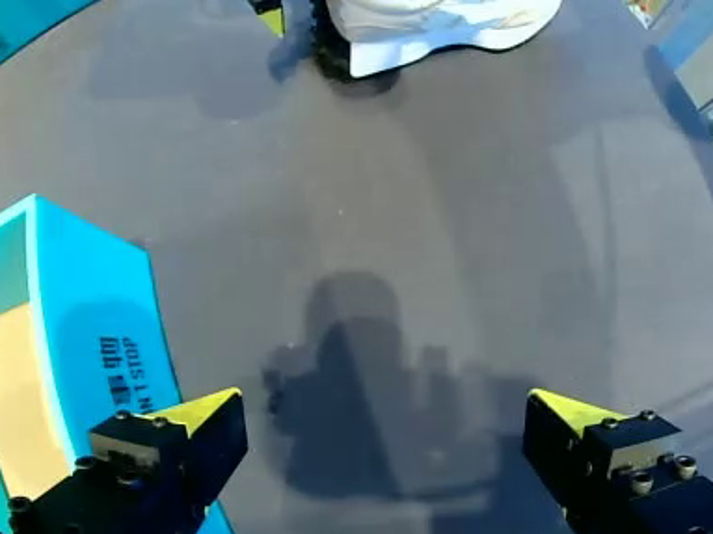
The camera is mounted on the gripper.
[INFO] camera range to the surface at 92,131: 33.0 cm
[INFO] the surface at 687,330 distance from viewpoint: 28.5 cm
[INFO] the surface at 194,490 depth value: 7.3 cm
